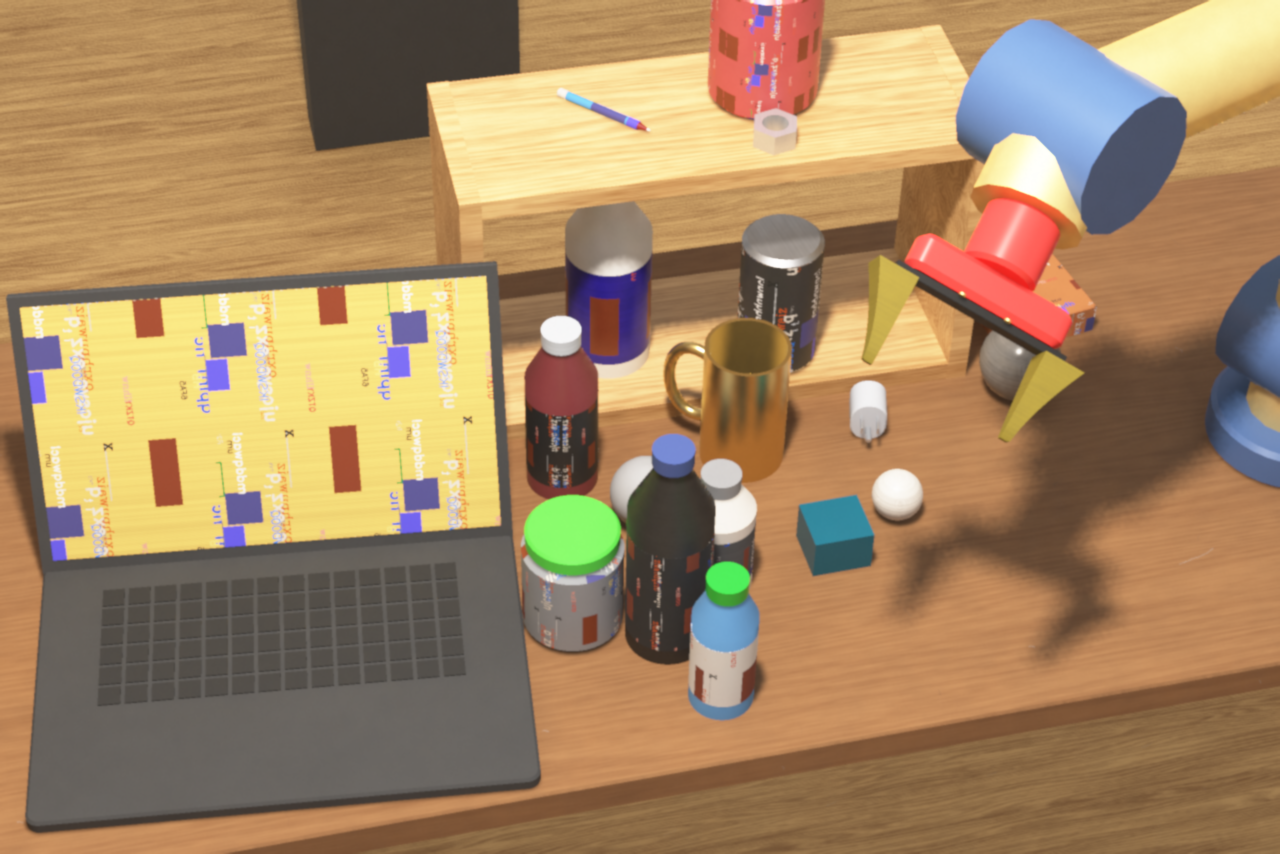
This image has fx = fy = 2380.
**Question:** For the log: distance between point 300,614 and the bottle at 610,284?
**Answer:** 0.36 m

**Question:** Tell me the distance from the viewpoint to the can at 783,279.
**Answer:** 1.88 m

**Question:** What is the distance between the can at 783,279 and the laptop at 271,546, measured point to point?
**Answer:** 0.45 m

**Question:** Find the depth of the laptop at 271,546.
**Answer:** 1.80 m

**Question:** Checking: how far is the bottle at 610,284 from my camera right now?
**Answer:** 1.88 m

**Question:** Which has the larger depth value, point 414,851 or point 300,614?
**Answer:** point 414,851

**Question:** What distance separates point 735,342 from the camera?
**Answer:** 1.87 m

